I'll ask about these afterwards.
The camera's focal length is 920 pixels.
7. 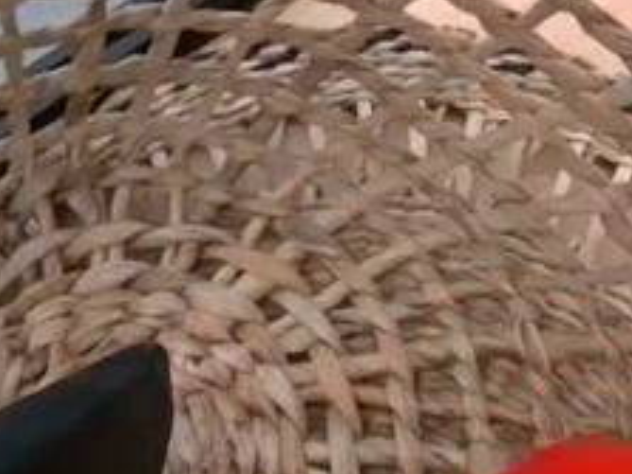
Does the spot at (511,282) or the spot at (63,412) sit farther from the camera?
the spot at (511,282)
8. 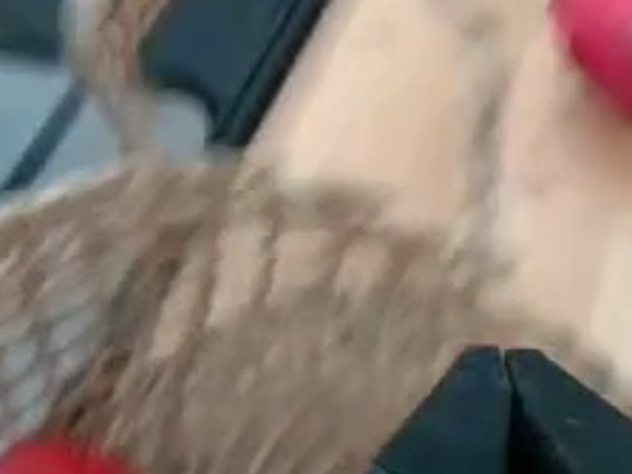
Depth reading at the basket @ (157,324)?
46.5 cm
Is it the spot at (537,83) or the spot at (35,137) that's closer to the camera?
the spot at (537,83)
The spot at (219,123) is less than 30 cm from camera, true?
no
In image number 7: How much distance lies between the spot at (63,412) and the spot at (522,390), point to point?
19.3 cm
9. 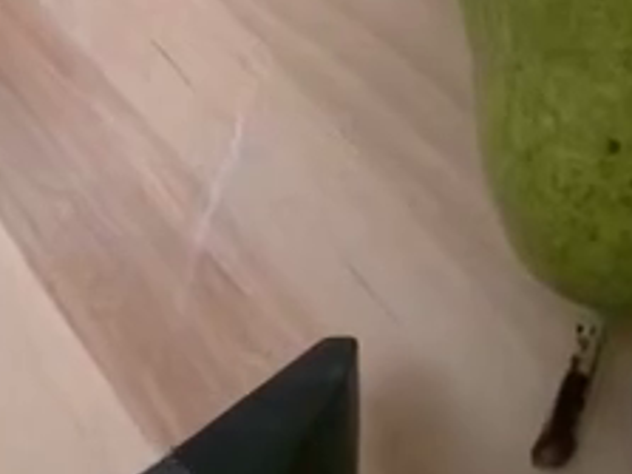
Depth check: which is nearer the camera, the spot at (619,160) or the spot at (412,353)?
the spot at (619,160)
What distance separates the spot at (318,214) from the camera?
12.8 cm
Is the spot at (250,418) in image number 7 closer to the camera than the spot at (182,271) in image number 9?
no
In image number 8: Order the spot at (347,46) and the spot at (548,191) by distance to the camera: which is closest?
the spot at (548,191)
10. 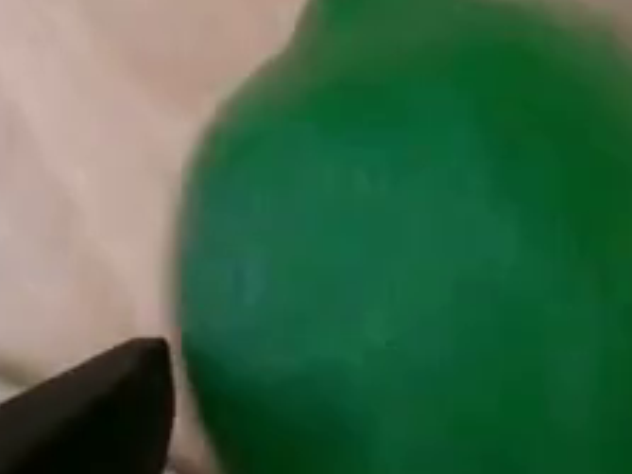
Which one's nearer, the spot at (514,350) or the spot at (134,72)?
the spot at (514,350)
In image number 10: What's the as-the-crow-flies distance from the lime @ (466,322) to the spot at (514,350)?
0.5 cm
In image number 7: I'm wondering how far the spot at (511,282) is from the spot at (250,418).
8.7 cm
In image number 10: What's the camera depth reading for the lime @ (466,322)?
8.6 cm
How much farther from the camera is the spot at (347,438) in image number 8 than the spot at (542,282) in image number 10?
37.7 cm
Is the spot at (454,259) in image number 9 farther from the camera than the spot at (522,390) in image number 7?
no
